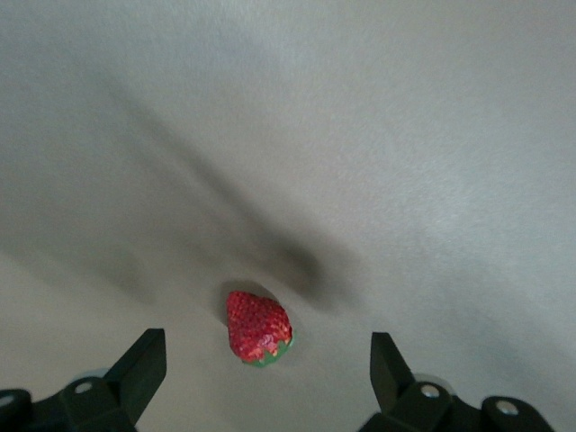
How broad is the strawberry, in cm? Round it. -> 3 centimeters or so.
Need depth of the strawberry from the camera. Report lengths in cm. Round it. -> 17 centimeters from the camera.
